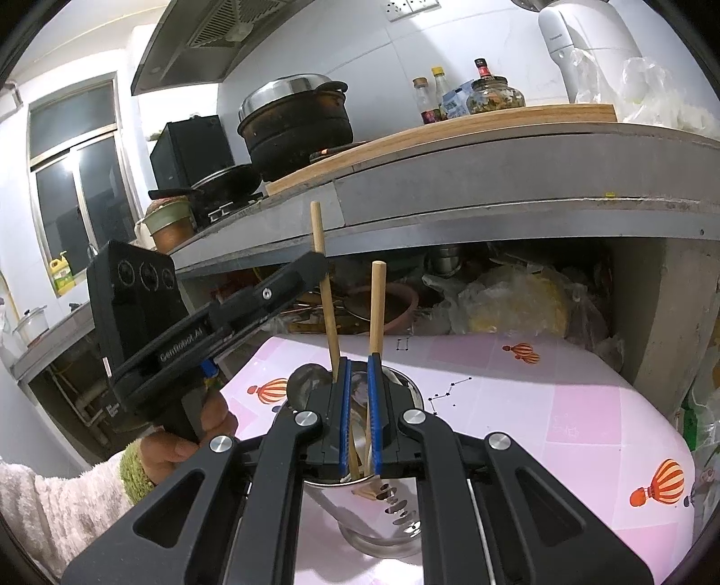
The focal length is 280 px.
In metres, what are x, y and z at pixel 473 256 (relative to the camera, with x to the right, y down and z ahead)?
(0.308, -0.107, 0.679)

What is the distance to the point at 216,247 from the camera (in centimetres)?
52.7

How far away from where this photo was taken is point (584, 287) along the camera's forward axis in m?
0.40

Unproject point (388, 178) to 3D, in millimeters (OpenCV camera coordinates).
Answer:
(32, -120, 261)

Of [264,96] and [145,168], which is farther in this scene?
[145,168]

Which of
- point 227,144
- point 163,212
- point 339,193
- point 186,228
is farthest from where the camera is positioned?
point 227,144

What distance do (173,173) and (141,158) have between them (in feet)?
2.13

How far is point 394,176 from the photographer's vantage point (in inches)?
10.11

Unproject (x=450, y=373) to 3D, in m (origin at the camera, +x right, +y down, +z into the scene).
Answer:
(0.134, 0.109, 0.370)

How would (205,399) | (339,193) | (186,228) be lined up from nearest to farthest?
1. (205,399)
2. (339,193)
3. (186,228)

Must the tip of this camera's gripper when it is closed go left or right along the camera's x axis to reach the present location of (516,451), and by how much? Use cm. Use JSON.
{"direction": "right", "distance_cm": 4.4}

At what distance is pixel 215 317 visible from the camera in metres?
0.12

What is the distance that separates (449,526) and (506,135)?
0.25 metres

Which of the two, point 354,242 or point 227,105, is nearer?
point 354,242

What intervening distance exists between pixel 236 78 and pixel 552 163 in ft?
4.70

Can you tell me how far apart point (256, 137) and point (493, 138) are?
1.798 ft

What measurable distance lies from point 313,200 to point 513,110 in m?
0.25

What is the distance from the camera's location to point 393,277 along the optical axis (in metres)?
0.84

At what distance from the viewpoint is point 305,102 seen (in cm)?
49.3

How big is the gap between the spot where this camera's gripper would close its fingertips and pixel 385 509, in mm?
94

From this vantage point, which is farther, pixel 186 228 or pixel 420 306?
pixel 186 228

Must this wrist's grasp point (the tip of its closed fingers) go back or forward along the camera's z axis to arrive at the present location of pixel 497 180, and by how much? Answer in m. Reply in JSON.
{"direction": "forward", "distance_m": 0.073}

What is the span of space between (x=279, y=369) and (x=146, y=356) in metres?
0.42

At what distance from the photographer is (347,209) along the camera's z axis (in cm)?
30.7

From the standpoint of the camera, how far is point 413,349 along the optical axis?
43.5 centimetres

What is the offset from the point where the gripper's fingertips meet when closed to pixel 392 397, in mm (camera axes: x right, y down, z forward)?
(12, -1, -36)

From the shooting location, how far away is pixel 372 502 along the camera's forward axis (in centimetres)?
12.5
